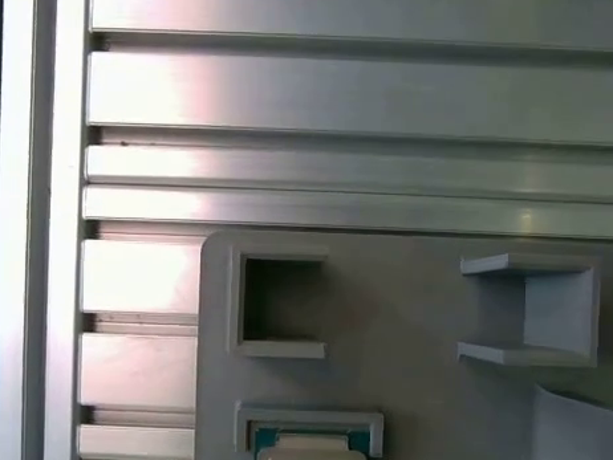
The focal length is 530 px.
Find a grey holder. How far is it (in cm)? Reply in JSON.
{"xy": [540, 297], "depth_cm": 20.5}
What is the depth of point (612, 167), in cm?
22.2
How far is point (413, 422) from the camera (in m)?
0.218
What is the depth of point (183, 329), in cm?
22.7
